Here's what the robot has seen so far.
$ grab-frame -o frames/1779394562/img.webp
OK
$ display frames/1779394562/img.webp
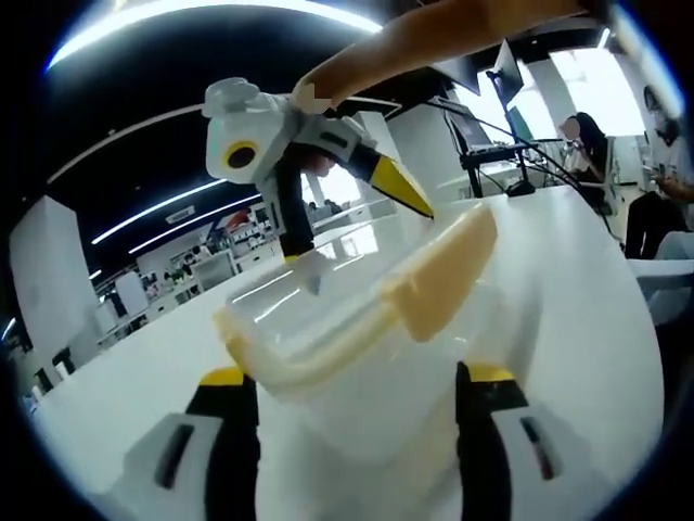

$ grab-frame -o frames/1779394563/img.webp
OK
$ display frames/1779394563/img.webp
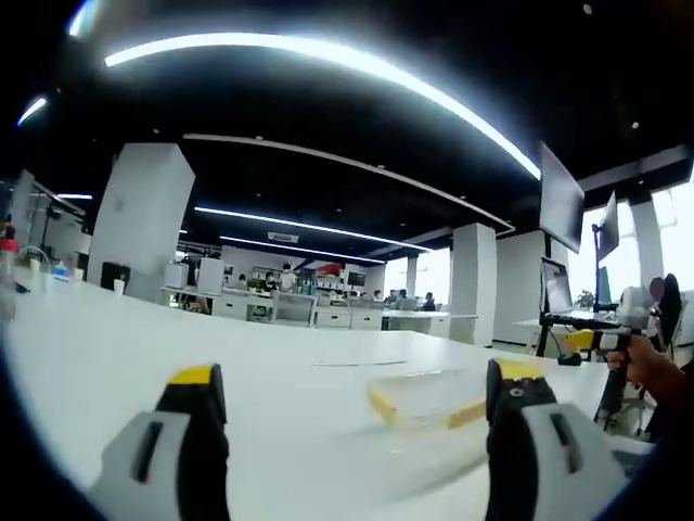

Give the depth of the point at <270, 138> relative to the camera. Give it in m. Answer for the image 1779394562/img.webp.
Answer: ~0.160 m
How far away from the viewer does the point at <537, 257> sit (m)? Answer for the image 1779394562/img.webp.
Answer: ~0.187 m
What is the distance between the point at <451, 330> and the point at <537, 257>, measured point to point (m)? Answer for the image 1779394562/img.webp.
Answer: ~0.140 m
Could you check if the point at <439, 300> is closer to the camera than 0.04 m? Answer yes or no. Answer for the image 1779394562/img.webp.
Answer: no
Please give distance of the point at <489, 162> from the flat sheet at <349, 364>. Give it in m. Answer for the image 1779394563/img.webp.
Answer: ~3.113 m
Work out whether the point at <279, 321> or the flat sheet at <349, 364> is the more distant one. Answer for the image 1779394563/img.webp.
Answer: the point at <279, 321>
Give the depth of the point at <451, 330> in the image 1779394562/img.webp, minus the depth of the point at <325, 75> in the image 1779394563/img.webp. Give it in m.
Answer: -1.429 m
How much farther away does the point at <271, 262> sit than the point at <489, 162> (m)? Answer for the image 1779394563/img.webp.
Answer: ~2.881 m
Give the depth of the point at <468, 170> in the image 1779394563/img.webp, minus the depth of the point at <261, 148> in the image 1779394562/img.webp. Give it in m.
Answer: 2.606 m
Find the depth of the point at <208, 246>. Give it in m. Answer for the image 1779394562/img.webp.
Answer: ~4.747 m
